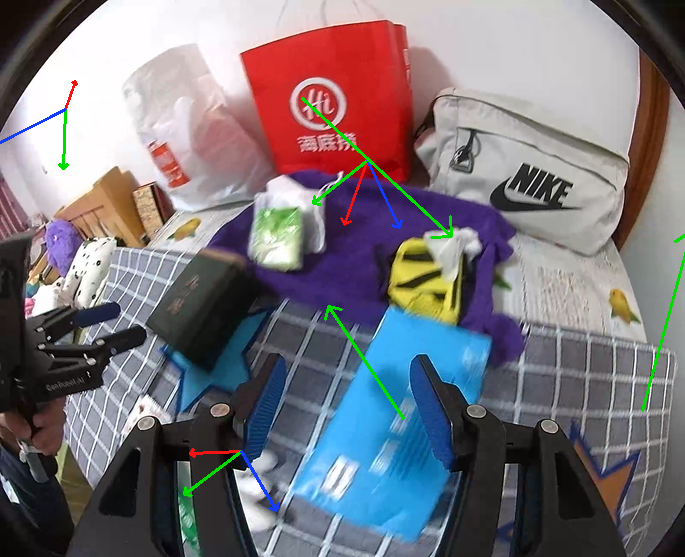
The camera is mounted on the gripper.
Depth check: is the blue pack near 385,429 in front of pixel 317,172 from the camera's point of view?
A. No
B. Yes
B. Yes
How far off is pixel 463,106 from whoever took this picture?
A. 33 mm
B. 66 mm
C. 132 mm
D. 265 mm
D. 265 mm
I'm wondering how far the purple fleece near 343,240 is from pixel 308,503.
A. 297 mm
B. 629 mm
A. 297 mm
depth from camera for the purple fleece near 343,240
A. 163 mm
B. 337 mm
B. 337 mm
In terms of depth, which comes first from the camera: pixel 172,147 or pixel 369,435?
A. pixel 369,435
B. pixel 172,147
A. pixel 369,435
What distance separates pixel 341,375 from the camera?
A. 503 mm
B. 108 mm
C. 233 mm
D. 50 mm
C. 233 mm
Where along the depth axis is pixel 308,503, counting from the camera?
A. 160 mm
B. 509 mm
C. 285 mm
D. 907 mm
A. 160 mm
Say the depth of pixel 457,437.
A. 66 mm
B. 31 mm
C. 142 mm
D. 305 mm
A. 66 mm
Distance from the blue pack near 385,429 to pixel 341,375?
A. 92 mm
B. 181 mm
A. 92 mm
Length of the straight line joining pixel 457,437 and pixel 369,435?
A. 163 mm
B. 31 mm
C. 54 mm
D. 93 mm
D. 93 mm
